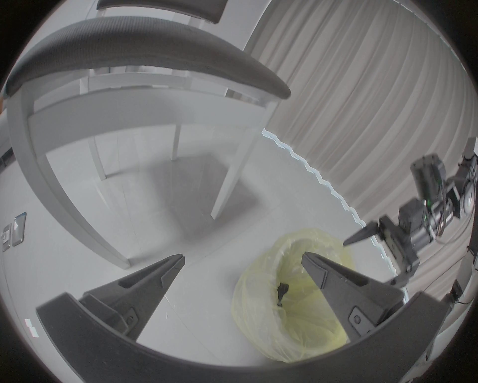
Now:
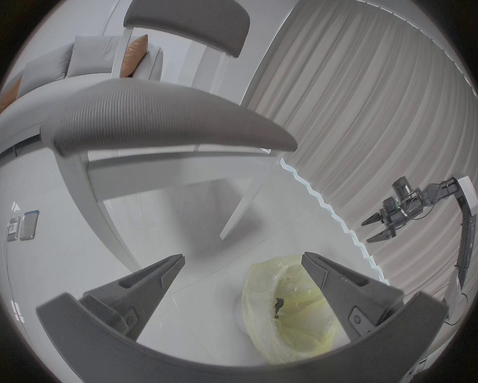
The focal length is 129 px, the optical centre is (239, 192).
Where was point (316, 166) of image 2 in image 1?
[313, 141]
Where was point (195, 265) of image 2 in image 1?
[184, 250]
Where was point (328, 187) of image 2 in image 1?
[325, 163]
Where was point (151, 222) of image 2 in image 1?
[134, 206]
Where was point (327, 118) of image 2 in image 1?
[321, 91]
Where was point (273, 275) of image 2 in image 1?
[274, 255]
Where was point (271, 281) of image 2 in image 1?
[272, 263]
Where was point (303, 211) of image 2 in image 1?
[301, 187]
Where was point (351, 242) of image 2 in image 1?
[351, 220]
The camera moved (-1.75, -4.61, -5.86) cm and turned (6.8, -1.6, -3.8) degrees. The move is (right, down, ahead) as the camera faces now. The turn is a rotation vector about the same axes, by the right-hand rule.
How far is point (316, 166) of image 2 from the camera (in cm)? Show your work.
In image 1: (313, 141)
Lens distortion: too large to triangulate
Estimated depth ≈ 128.1 cm
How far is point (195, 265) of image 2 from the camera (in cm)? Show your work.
In image 1: (184, 250)
Lens distortion: too large to triangulate
Estimated depth ≈ 39.8 cm
